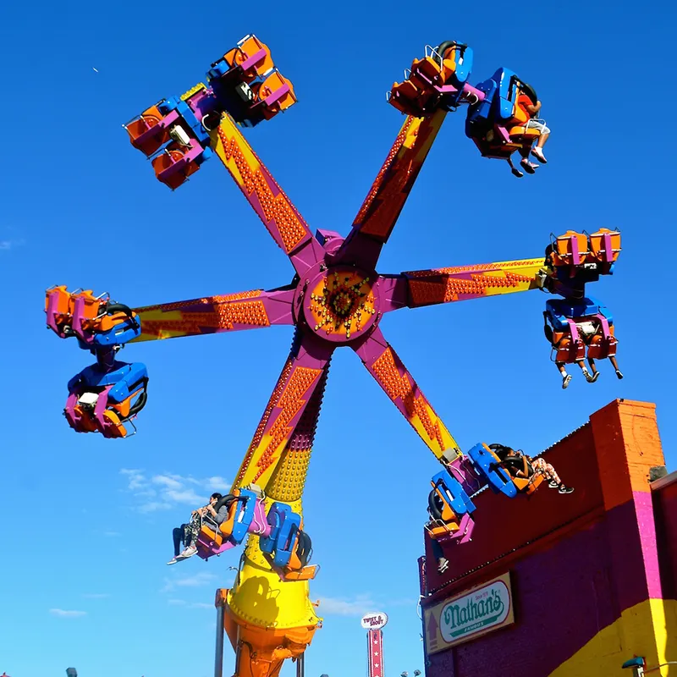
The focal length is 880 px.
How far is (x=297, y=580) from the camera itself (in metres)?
14.7

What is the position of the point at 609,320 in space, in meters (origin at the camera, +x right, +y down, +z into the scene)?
(4.36, -0.29, 14.10)

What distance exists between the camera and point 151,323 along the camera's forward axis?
12.7 metres

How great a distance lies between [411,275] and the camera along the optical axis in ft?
48.4

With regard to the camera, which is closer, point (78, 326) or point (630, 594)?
point (78, 326)

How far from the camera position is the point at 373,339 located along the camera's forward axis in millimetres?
14508

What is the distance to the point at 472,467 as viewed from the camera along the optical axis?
1359 cm

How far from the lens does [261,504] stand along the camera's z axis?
12742 millimetres

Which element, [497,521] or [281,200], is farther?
[497,521]

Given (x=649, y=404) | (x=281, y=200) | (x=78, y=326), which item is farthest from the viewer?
(x=649, y=404)

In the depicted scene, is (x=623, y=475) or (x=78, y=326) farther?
(x=623, y=475)

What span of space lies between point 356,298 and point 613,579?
7247 mm

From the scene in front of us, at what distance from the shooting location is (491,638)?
1995 centimetres

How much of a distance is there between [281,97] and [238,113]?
674 millimetres

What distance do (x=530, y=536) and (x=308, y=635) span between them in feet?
21.1

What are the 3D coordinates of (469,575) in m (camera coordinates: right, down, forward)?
(3.13, 5.66, 20.97)

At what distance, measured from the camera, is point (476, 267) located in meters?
15.0

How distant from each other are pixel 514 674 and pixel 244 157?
12365 millimetres

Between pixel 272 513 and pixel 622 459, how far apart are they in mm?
7185

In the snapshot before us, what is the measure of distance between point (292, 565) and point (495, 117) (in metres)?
7.24

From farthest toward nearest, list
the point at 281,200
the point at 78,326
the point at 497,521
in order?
the point at 497,521 → the point at 281,200 → the point at 78,326

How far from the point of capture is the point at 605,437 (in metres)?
17.0

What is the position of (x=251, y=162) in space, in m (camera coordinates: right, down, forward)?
(-1.36, -2.75, 13.74)
